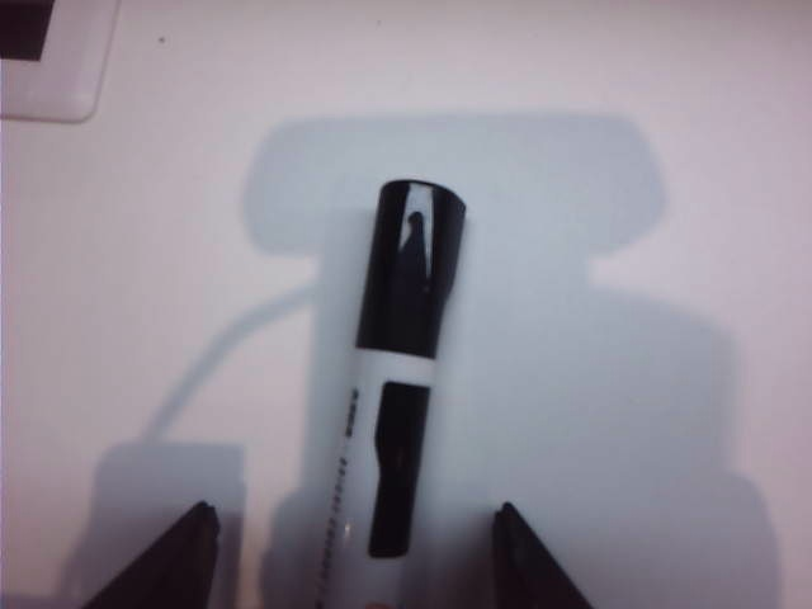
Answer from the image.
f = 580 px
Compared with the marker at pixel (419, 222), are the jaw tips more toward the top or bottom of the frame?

bottom

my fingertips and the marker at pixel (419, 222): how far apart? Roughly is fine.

about 5 centimeters

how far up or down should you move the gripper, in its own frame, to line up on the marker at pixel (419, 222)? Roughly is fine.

4 centimeters up

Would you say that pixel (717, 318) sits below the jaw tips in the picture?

no

